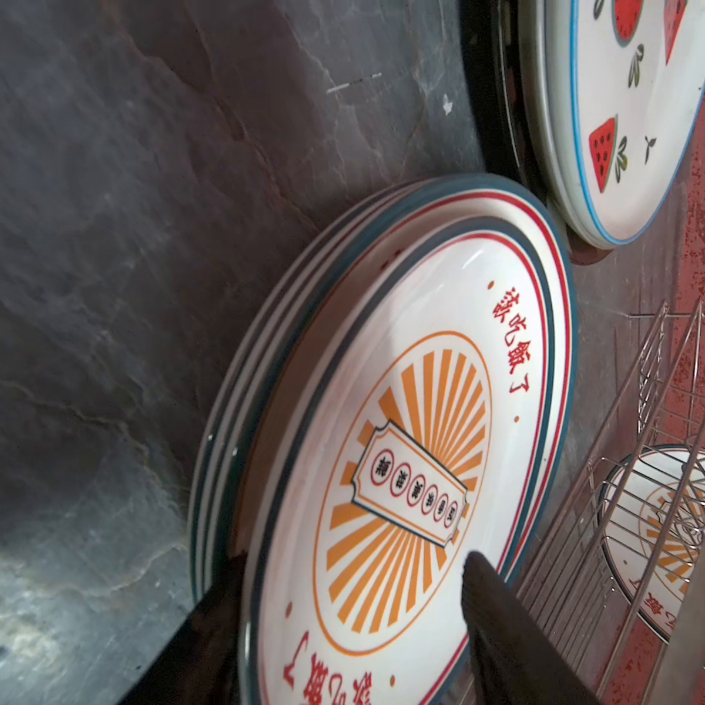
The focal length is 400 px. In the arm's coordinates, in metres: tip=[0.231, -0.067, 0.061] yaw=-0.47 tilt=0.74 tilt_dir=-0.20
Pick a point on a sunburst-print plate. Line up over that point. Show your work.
Sunburst-print plate: at (418, 456)
Spot straight below the gripper: (309, 538)
Gap right in the picture ≈ 0.056 m
Gap up in the picture ≈ -0.003 m
Picture right, in the arm's axes = (cos(yaw), sin(yaw)) = (cos(-0.47), sin(-0.47)) = (0.892, -0.453)
Picture up, in the arm's axes = (-sin(yaw), cos(yaw)) = (0.453, 0.892)
Move = gap right × picture right + gap up × picture up = 0.056 × (0.892, -0.453) + (-0.003) × (0.453, 0.892) = (0.049, -0.028) m
Target = tip + move = (0.231, -0.067) + (0.049, -0.028) = (0.280, -0.095) m
Length of the move = √(0.049² + (-0.028)²) = 0.056 m
Lined up before moving (within 0.02 m)? 0.056 ≥ 0.02, so no
